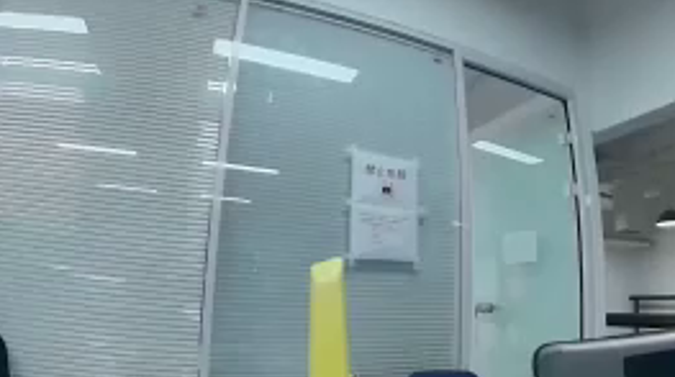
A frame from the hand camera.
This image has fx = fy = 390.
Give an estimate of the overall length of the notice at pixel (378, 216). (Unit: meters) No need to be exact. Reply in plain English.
Measured along its longest side, the notice at pixel (378, 216) is about 0.45 m.

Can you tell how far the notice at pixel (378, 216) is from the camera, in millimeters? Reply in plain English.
The range from the camera to the notice at pixel (378, 216) is 1534 mm.

